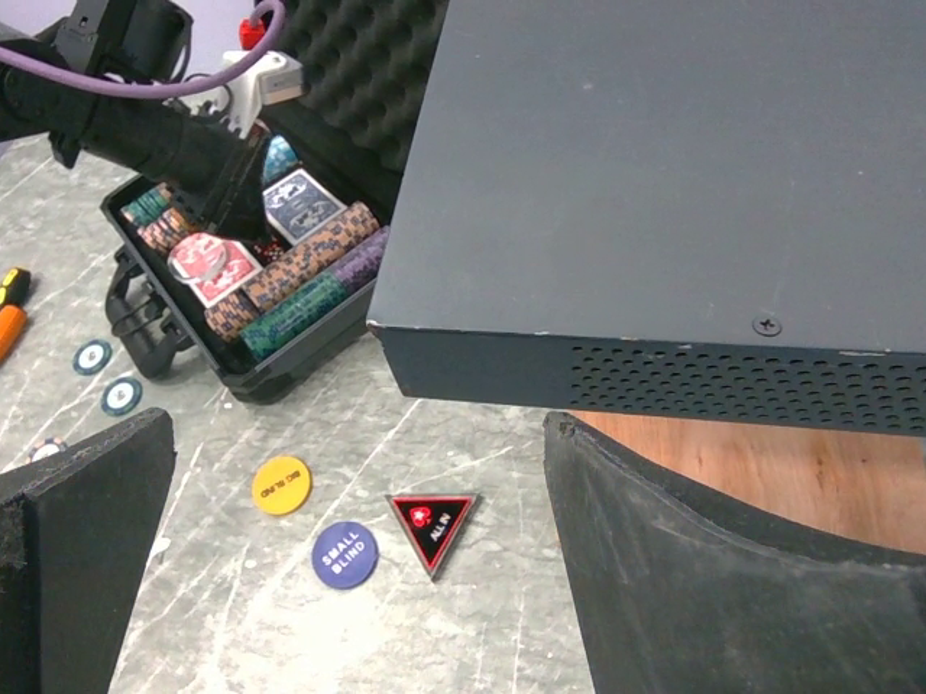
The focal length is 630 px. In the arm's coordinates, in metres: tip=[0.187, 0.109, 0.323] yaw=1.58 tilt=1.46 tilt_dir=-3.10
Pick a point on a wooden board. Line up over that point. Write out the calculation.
Wooden board: at (838, 480)
Going straight down, the gripper lands at: (490, 635)
Error right in the picture ~ 0.231 m
Error up in the picture ~ 0.081 m
Picture right, in the arm's axes = (cos(yaw), sin(yaw)) = (cos(1.58), sin(1.58)) = (-0.009, 1.000)
Picture up, in the arm's axes = (-sin(yaw), cos(yaw)) = (-1.000, -0.009)
Move = error right * picture right + error up * picture up = 0.231 * (-0.009, 1.000) + 0.081 * (-1.000, -0.009) = (-0.083, 0.230) m
Goal = tip + move = (0.187, 0.109) + (-0.083, 0.230) = (0.104, 0.339) m
Distance to move = sqrt((-0.083)**2 + 0.230**2) = 0.245 m
Already lined up (within 0.02 m)? 0.245 >= 0.02, so no
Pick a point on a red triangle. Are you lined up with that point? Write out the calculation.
Red triangle: at (433, 513)
Going straight down, the gripper lands at: (490, 635)
Error right in the picture ~ -0.032 m
Error up in the picture ~ 0.081 m
Picture right, in the arm's axes = (cos(yaw), sin(yaw)) = (cos(1.58), sin(1.58)) = (-0.009, 1.000)
Picture up, in the arm's axes = (-sin(yaw), cos(yaw)) = (-1.000, -0.009)
Move = error right * picture right + error up * picture up = -0.032 * (-0.009, 1.000) + 0.081 * (-1.000, -0.009) = (-0.081, -0.033) m
Goal = tip + move = (0.187, 0.109) + (-0.081, -0.033) = (0.106, 0.076) m
Distance to move = sqrt((-0.081)**2 + (-0.033)**2) = 0.087 m
Lined up (within 0.02 m)? 0.087 >= 0.02, so no
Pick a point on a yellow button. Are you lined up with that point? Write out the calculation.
Yellow button: at (284, 477)
Going straight down, the gripper lands at: (490, 635)
Error right in the picture ~ -0.151 m
Error up in the picture ~ 0.119 m
Picture right, in the arm's axes = (cos(yaw), sin(yaw)) = (cos(1.58), sin(1.58)) = (-0.009, 1.000)
Picture up, in the arm's axes = (-sin(yaw), cos(yaw)) = (-1.000, -0.009)
Move = error right * picture right + error up * picture up = -0.151 * (-0.009, 1.000) + 0.119 * (-1.000, -0.009) = (-0.118, -0.152) m
Goal = tip + move = (0.187, 0.109) + (-0.118, -0.152) = (0.069, -0.043) m
Distance to move = sqrt((-0.118)**2 + (-0.152)**2) = 0.192 m
Lined up (within 0.02 m)? 0.192 >= 0.02, so no
